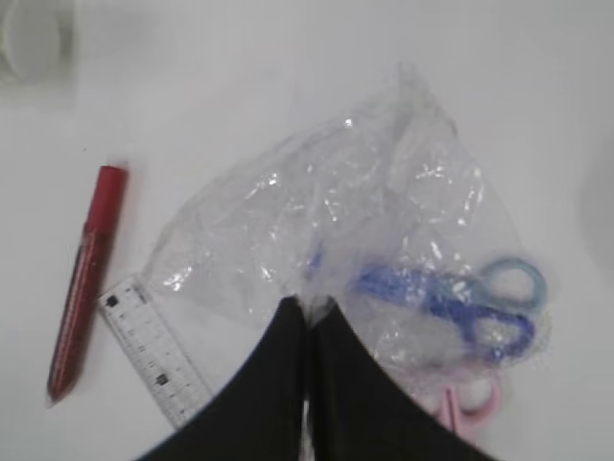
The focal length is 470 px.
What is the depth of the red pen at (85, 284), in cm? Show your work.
Physical size ≈ 13.0 cm
Endpoints: (57, 401), (115, 167)
Apparent size = √((115 - 57)² + (401 - 167)²) = 241 px
Depth = focal length × physical size / apparent size = 470 × 13.0 / 241 = 25.4 cm
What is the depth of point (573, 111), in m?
0.222
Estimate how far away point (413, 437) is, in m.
0.064
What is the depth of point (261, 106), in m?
0.234
